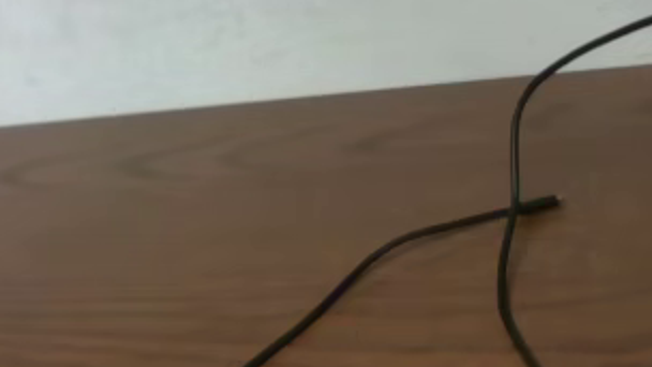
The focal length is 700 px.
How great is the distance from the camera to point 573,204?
41.1cm

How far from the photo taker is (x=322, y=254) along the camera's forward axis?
0.428m

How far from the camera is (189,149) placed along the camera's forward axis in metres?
0.603

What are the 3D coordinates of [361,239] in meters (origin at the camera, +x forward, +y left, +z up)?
(0.432, -0.023, -0.034)

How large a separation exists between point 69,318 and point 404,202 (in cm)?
20.9

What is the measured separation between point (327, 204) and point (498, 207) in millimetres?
117

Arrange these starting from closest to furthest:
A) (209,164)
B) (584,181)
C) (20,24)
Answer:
1. (584,181)
2. (209,164)
3. (20,24)

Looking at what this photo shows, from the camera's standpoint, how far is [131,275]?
0.458m

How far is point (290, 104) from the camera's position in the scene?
641 millimetres

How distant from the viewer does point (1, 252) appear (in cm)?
51.9

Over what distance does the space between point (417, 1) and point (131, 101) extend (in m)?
0.288

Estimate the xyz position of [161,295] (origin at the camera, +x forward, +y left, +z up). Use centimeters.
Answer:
(43.1, 9.3, -6.5)

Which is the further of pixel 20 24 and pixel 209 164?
pixel 20 24

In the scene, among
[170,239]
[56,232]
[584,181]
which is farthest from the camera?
[56,232]

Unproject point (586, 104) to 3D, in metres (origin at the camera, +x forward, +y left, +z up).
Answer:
(0.523, -0.205, 0.063)

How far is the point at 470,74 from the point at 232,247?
0.269 meters

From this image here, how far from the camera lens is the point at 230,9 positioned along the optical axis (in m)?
0.622

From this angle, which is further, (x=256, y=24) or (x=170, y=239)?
(x=256, y=24)

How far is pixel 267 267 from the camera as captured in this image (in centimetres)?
43.0

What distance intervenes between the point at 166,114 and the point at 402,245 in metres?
0.335

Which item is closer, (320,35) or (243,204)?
(243,204)

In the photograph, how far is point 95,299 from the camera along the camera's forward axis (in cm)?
44.4

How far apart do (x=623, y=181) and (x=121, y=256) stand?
32.7 centimetres
